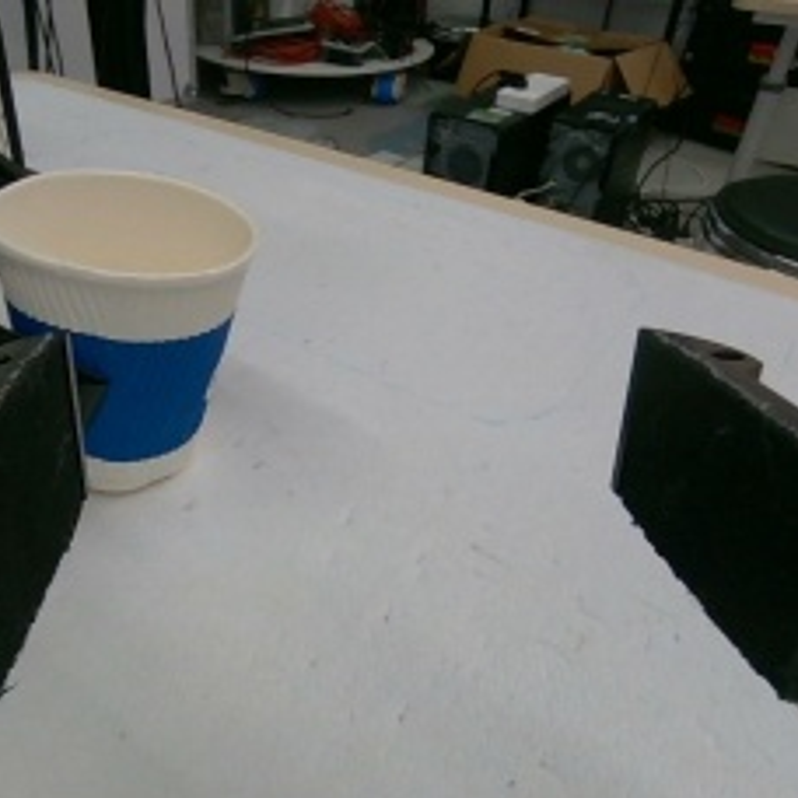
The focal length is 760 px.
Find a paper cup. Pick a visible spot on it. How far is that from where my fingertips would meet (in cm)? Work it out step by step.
Where the fingertips would meet: at (350, 477), depth ≈ 11.2 cm
Paper cup: at (124, 250), depth ≈ 26.8 cm
Forward = object depth - fingertip depth = 26.8 - 11.2 = 15.6 cm
Right of the fingertips ≈ -6.7 cm
Down from the fingertips ≈ -6.9 cm
Straight-line distance = √(forward² + right² + down²) = √(15.6² + (-6.7)² + (-6.9)²) = 18.3 cm
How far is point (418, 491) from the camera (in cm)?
27.6
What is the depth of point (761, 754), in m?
0.20
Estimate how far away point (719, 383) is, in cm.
9.1
